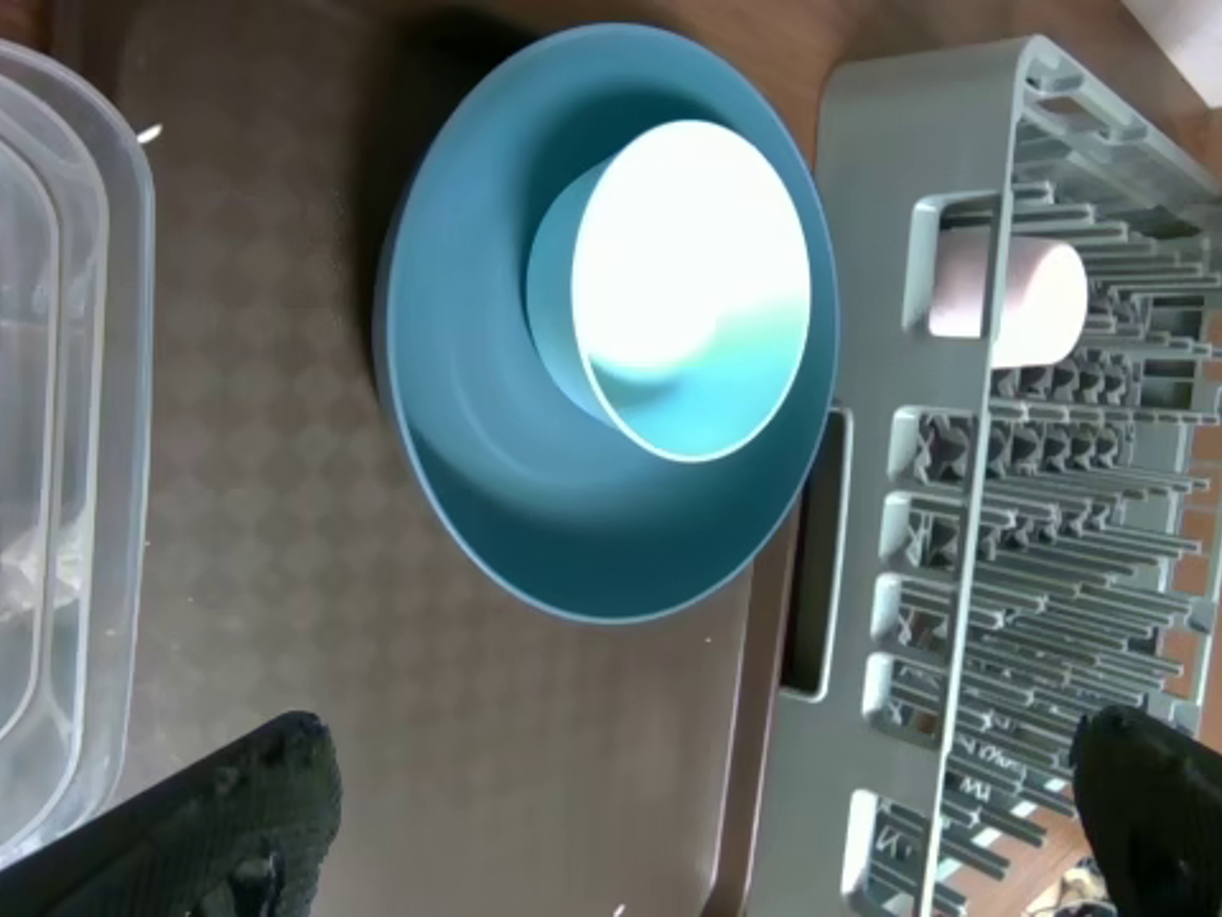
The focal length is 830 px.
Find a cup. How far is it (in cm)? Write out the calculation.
Position in the image: (670, 291)
Edge pixels: (572, 183), (785, 395)
Span in the image = √((785 − 572)² + (395 − 183)²) = 301 px
Actual span ≈ 11.6 cm
Depth = focal length × actual span ÷ span in the image = 830 × 11.6 ÷ 301 = 32.0 cm
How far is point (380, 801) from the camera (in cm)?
29.1
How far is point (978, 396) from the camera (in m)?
0.363
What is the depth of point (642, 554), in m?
0.327
